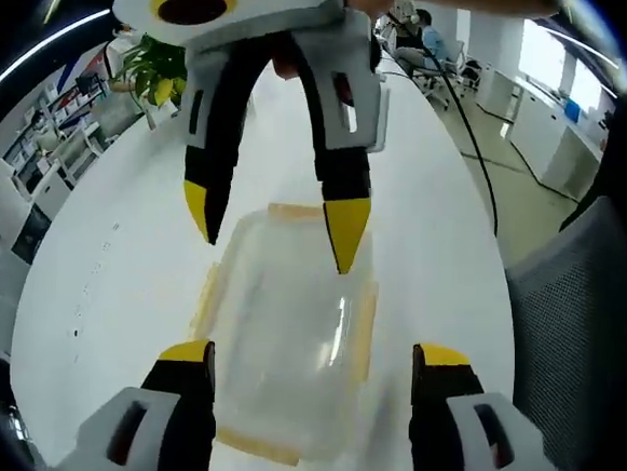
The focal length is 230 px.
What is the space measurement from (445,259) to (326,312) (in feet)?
0.466

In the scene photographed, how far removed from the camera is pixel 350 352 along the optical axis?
178mm

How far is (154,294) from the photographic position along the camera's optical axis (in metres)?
0.224

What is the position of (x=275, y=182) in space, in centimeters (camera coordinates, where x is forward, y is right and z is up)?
(31.4, -5.3, 7.5)

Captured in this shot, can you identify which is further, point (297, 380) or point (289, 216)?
point (289, 216)

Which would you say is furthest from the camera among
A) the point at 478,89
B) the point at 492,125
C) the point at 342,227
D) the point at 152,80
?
the point at 478,89

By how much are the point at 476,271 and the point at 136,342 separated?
0.404m

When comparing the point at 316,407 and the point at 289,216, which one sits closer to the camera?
the point at 316,407

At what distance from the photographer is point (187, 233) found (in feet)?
0.900

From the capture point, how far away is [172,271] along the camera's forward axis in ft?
0.791

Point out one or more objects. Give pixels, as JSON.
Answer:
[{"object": "glossy white table", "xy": [114, 296]}, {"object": "grey mesh chair", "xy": [578, 328]}, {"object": "black cable", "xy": [477, 149]}]

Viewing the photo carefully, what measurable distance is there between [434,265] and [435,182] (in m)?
0.142

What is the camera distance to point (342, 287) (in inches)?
8.49

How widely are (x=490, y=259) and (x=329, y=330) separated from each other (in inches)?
8.19

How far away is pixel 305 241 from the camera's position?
0.821ft

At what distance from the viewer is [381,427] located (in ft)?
0.441

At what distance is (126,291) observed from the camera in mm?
228

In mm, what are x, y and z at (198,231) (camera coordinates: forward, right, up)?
(274, -152, 5)
